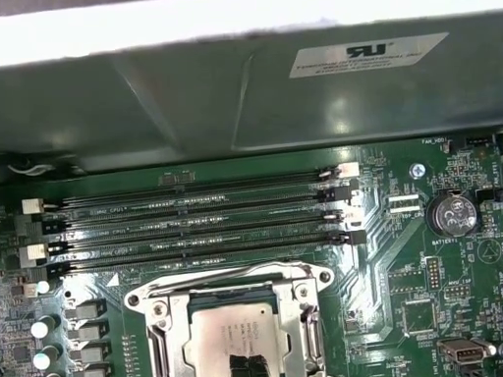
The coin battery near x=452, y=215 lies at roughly 18.7 centimeters from the camera.
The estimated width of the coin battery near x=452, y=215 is 2.4 centimeters.
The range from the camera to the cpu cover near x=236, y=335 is 18.3 centimeters.
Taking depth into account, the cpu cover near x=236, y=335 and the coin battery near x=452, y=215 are 11.9 centimeters apart.
